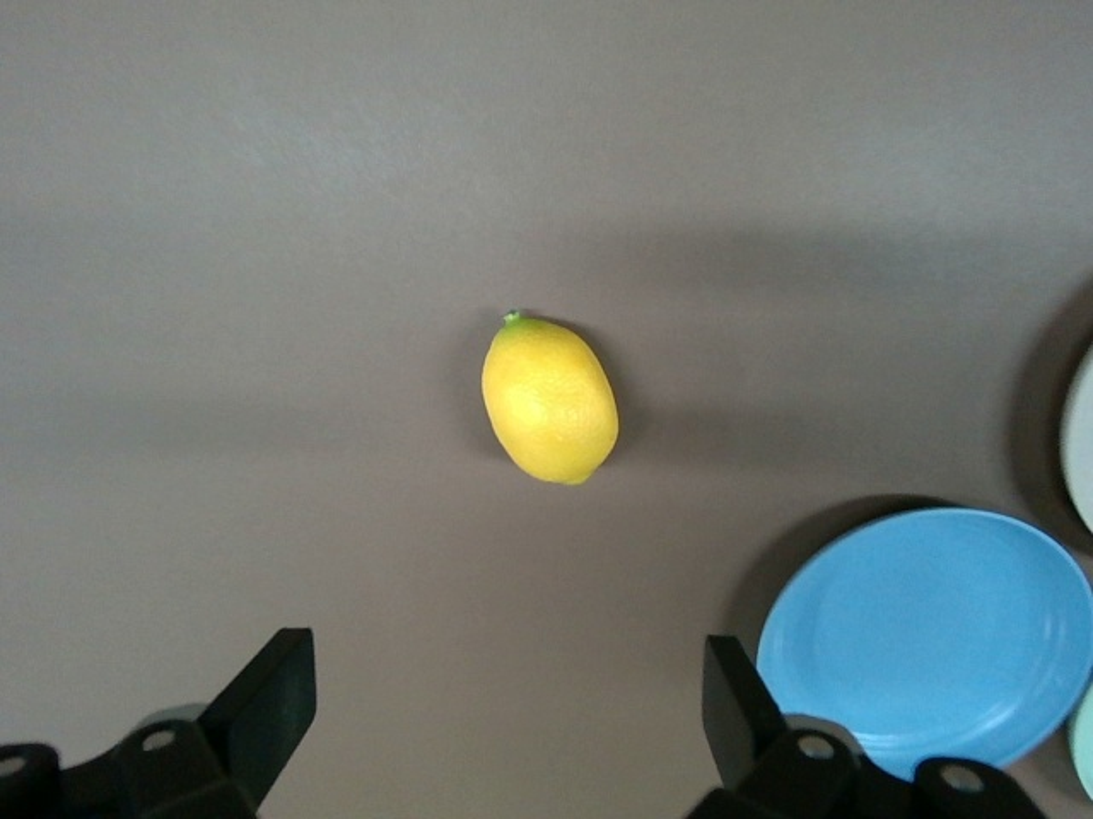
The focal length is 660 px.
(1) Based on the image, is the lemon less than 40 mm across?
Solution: No.
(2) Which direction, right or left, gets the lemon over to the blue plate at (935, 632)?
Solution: right
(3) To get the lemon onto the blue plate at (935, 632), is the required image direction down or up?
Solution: down
